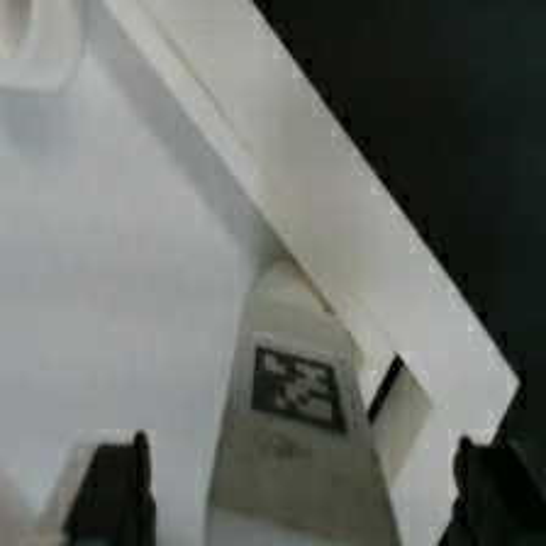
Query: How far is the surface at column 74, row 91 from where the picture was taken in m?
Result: 0.15 metres
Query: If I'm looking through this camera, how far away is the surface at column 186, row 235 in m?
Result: 0.15 metres
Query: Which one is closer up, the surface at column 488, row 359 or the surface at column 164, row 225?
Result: the surface at column 488, row 359
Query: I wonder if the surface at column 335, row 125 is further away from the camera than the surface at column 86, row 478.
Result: yes
